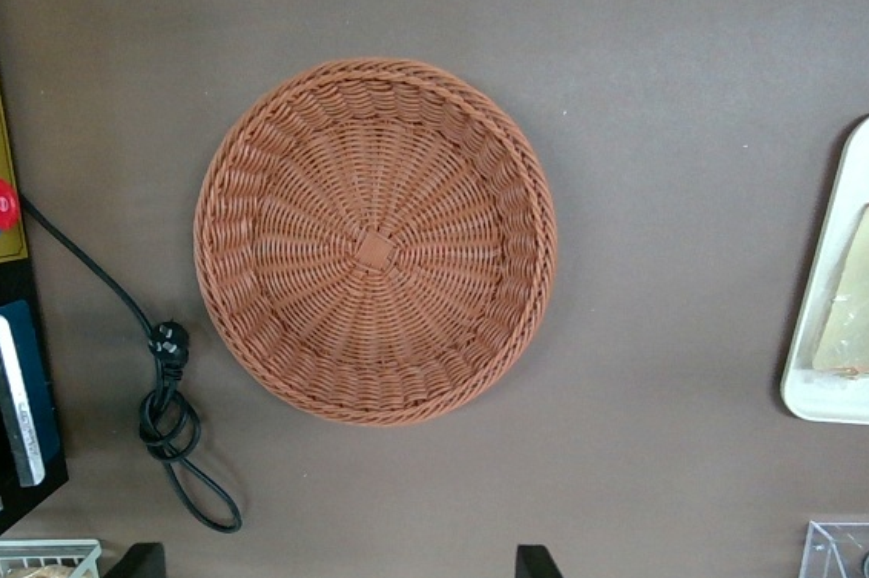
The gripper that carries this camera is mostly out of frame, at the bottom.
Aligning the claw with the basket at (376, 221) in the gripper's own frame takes 0.00 meters right and 0.11 meters up.
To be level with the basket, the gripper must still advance 0.37 meters.
